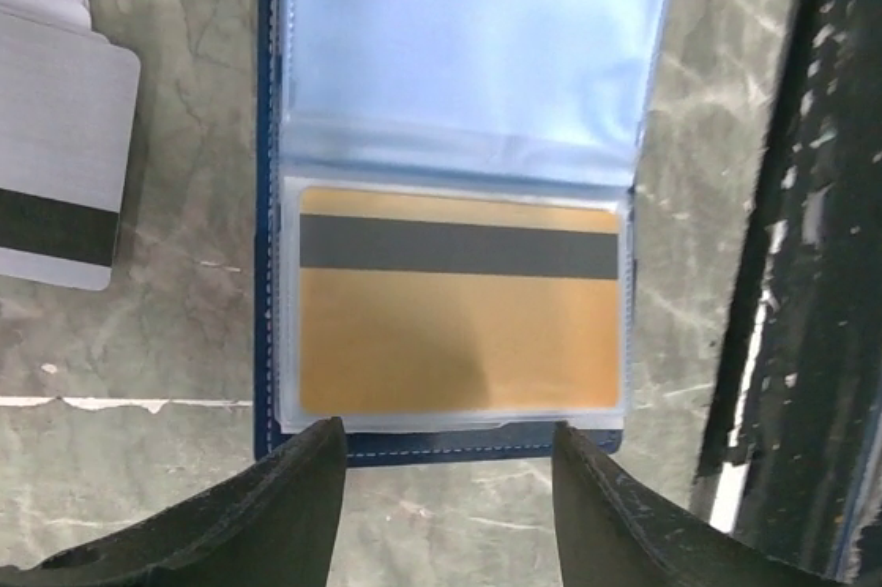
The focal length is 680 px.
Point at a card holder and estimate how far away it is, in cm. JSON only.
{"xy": [455, 89], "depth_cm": 16.6}
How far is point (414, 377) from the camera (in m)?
0.173
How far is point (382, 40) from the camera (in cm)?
15.7
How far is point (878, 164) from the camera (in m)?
0.222
